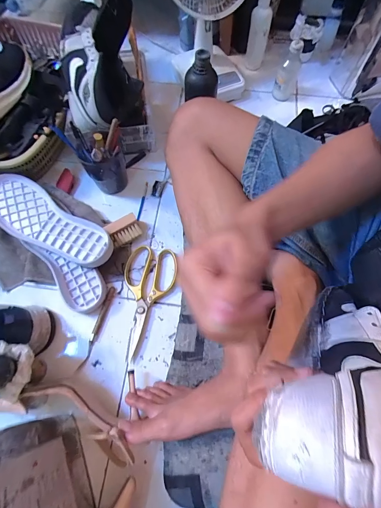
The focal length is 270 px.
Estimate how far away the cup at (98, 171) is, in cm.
54.9
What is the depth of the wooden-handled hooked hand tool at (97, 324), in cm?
47.3
